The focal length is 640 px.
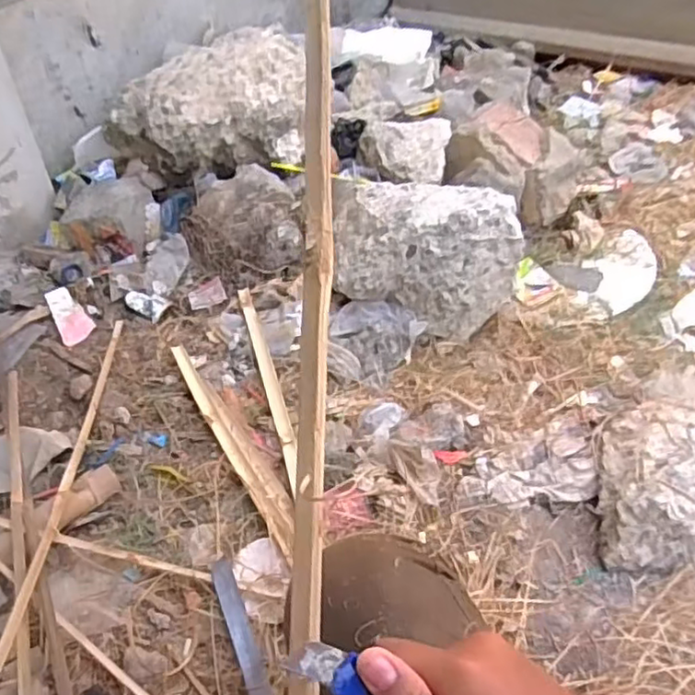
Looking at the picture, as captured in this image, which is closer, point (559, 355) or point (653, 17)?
point (559, 355)

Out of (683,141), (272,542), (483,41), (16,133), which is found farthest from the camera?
(483,41)

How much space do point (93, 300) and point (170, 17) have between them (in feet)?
2.404

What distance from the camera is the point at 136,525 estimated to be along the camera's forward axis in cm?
89.7

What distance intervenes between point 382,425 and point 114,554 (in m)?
0.477

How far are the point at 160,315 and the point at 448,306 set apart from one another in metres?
0.550

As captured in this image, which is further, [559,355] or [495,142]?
[495,142]

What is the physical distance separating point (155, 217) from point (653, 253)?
3.294 ft

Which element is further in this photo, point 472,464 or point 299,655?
point 472,464

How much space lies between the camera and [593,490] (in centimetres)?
99.1

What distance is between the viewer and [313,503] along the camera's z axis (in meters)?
0.317

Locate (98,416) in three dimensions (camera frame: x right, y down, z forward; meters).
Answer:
(-0.420, 0.117, 1.026)

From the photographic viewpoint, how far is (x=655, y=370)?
3.900 ft

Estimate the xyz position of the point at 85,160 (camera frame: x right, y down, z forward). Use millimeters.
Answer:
(-605, -417, 1481)

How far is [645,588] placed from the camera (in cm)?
89.6

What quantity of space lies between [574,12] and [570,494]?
1424mm

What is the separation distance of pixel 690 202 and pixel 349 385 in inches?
33.83

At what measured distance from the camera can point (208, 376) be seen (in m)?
1.149

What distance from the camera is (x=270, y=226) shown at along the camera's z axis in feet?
4.220

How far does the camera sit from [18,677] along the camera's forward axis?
0.707m

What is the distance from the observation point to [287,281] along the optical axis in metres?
1.295

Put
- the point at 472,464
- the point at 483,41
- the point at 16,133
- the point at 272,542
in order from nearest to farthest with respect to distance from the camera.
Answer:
the point at 272,542 < the point at 472,464 < the point at 16,133 < the point at 483,41

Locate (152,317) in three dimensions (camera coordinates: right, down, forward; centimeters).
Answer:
(-39.1, -5.6, 125.4)
